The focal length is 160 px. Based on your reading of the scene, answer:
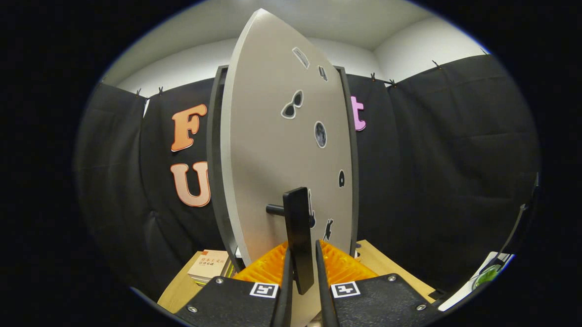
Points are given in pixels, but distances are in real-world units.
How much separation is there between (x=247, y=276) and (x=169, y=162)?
939mm

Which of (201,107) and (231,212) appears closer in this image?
(231,212)

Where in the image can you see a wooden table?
(178,293)

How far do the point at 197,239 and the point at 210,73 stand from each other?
1.22m

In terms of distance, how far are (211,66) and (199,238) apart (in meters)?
1.29

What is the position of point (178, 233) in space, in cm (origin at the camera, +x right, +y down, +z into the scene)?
(-71.1, 46.8, 72.8)

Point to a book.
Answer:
(209, 266)

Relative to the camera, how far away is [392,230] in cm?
87.5

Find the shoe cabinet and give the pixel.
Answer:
(285, 153)

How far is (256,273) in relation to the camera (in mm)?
77

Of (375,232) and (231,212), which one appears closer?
(231,212)

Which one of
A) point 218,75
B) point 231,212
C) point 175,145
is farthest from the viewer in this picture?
point 175,145

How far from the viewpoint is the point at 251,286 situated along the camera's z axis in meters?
0.06

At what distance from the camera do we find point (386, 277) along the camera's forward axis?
0.172 ft

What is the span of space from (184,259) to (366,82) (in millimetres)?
1862

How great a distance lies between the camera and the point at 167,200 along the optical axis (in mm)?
729

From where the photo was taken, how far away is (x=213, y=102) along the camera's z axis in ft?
0.82

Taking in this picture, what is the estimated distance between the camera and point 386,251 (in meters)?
0.88

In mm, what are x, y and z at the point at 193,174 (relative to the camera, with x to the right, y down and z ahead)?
(-516, 54, 742)

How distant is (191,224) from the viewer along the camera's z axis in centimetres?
73.6
